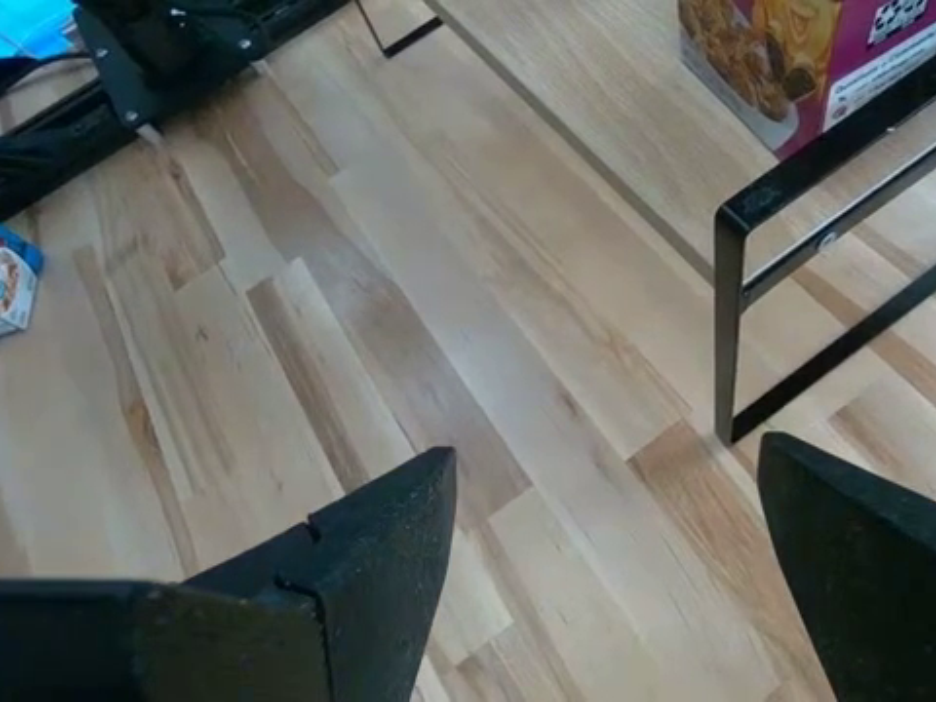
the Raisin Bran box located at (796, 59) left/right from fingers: Right by 54 millimetres.
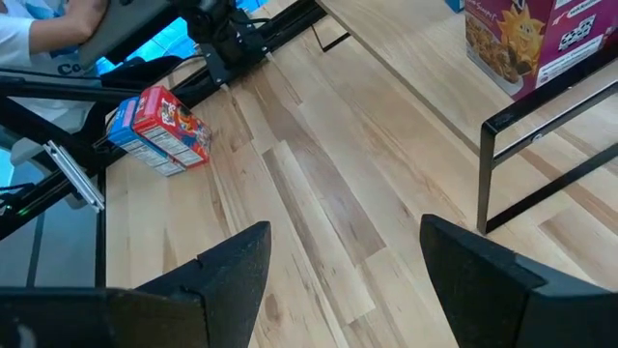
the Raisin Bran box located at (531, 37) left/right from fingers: Right by 105 millimetres.
